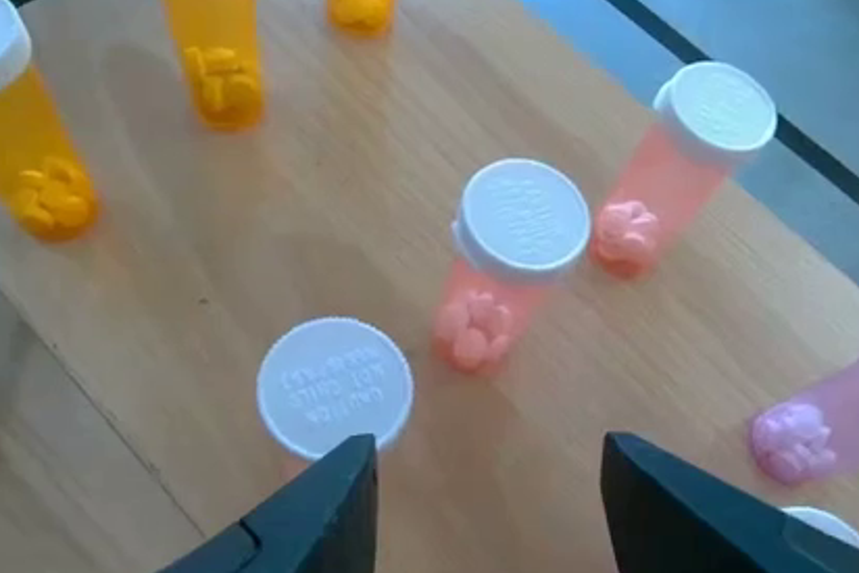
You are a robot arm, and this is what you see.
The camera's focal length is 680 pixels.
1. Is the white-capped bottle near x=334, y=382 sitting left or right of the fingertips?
Left!
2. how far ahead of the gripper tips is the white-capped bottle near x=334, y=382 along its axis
About 0.3 inches, forward only.
